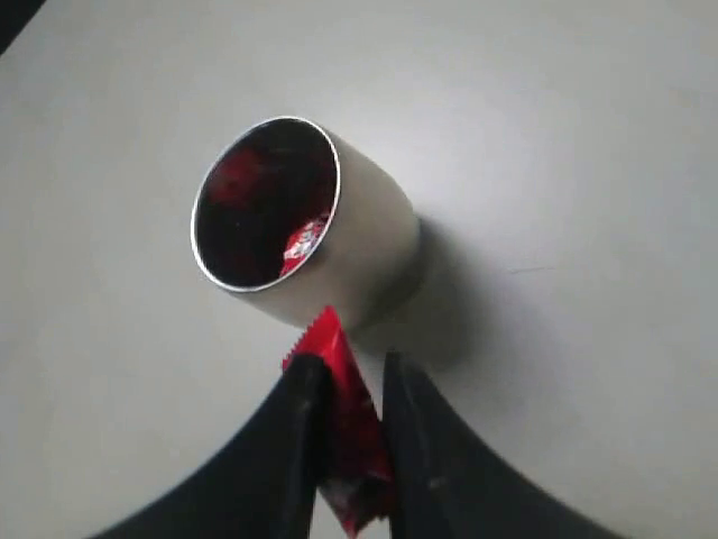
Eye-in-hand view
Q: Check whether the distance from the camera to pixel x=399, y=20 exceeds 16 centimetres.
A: yep
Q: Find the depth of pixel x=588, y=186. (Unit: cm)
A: 21.6 centimetres
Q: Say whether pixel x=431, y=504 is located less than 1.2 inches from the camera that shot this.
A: nope
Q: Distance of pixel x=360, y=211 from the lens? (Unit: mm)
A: 186 millimetres
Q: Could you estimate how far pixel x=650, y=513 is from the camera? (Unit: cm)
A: 17.2 centimetres
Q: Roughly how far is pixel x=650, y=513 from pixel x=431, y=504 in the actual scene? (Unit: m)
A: 0.144 metres
